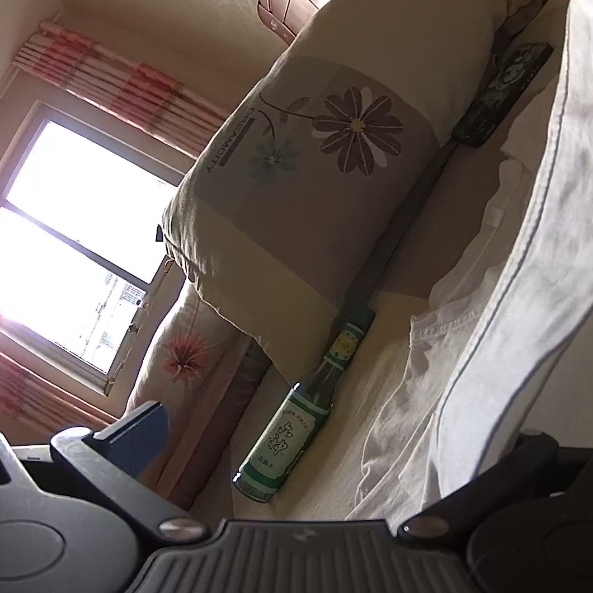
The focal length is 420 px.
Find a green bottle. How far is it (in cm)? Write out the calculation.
Pixel: (304, 411)
Edges: (247, 496), (371, 310)
Size in the image = sqrt((371 - 247)^2 + (496 - 310)^2) = 224 px
True size ≈ 24.2 cm
Depth = focal length * true size / size in the image = 420 * 24.2 / 224 = 45.4 cm
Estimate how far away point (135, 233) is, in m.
2.427
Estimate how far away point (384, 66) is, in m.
0.431
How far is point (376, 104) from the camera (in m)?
0.433
